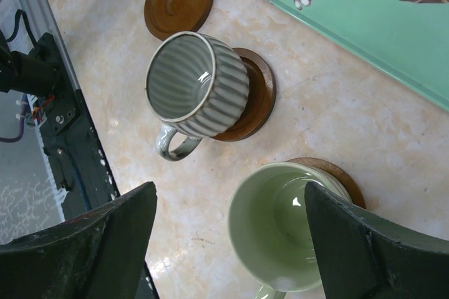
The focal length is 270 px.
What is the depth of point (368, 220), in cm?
9.2
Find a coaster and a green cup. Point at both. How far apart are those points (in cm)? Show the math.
Coaster: at (251, 121), depth: about 29.6 cm
Green cup: at (269, 233), depth: about 24.4 cm
Offset across the image: about 10.8 cm
Depth offset = 29.6 - 24.4 = 5.2 cm
Distance = sqrt(offset across the image^2 + depth offset^2) = sqrt(10.8^2 + 5.2^2) = 12.0 cm
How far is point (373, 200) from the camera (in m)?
0.246
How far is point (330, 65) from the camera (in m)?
0.274
